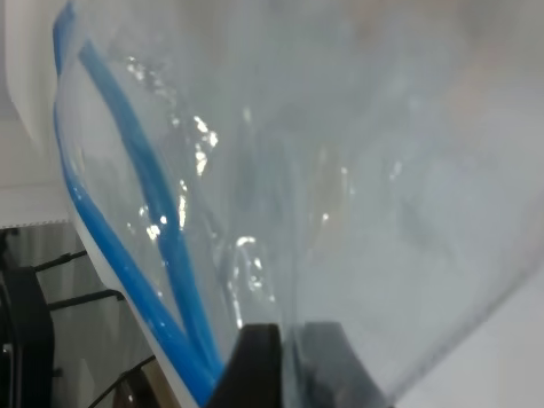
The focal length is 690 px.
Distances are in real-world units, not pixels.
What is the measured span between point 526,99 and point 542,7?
2.4 cm

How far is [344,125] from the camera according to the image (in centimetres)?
26.5

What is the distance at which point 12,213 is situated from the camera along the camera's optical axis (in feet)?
4.64

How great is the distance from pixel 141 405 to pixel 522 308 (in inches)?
54.89

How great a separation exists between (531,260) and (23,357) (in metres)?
0.49

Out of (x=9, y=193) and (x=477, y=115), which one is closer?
(x=477, y=115)

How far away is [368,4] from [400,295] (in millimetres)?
104

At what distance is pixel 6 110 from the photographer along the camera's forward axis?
1055 millimetres

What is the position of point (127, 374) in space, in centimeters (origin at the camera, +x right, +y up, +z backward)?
(-32.4, -38.2, -155.8)

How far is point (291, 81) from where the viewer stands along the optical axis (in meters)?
0.29

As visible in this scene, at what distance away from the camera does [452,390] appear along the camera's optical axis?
22.5 cm

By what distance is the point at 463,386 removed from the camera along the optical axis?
0.22 meters

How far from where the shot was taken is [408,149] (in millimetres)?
236

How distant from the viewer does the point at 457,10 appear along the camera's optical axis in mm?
212

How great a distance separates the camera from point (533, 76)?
0.19 meters

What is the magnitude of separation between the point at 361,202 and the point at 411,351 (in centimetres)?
5.7

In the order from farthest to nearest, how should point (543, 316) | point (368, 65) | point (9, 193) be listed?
point (9, 193) > point (368, 65) > point (543, 316)

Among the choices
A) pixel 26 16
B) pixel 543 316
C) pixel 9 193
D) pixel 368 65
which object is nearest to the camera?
pixel 543 316

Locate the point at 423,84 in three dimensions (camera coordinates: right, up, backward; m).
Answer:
(0.050, 0.039, -0.228)

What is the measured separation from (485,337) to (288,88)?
0.14 metres

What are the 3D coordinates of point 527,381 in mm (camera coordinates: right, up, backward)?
(72, -50, -198)

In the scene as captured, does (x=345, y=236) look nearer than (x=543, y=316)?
No

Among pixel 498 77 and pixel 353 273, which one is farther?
pixel 353 273
